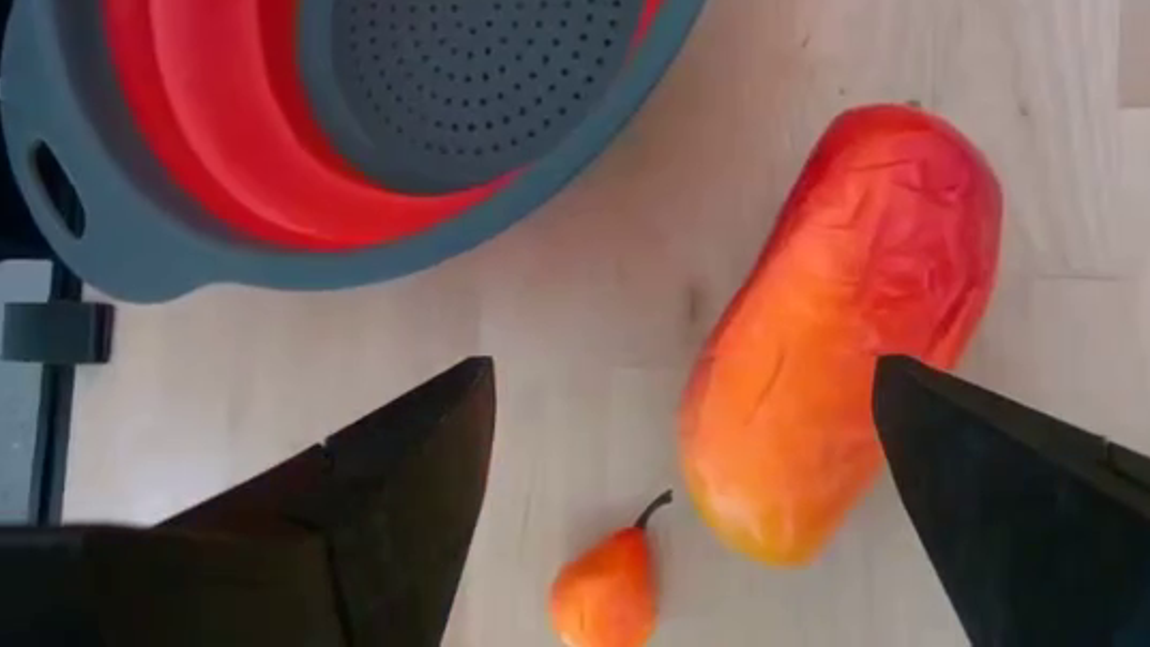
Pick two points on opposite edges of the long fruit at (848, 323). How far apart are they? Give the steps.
Physical size: about 11.3 cm
Opposite edges: (728, 543), (954, 130)
Size in the image = sqrt((954 - 728)^2 + (543 - 130)^2) = 471 px
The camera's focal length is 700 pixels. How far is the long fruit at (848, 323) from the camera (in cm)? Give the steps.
Distance from the camera = focal length * physical size / size in the image = 700 * 11.3 / 471 = 16.8 cm
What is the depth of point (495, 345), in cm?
23.6
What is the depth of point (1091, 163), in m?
0.190
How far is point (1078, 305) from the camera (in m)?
0.187
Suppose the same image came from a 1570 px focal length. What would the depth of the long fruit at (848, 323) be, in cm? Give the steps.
Distance from the camera = focal length * physical size / size in the image = 1570 * 11.3 / 471 = 37.7 cm
